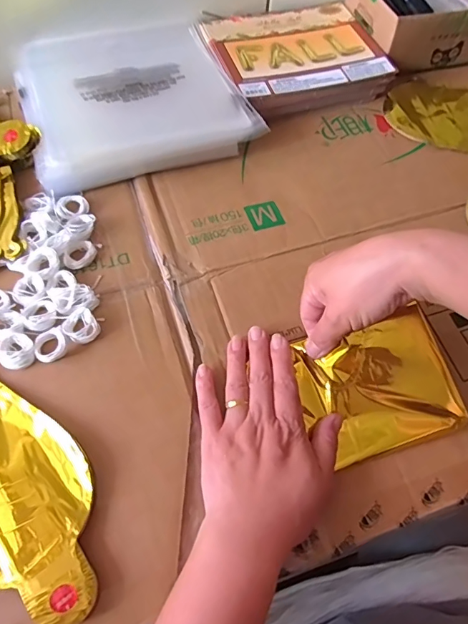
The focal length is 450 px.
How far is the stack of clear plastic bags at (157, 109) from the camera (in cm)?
50.0
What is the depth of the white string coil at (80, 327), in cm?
37.5
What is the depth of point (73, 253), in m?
0.40
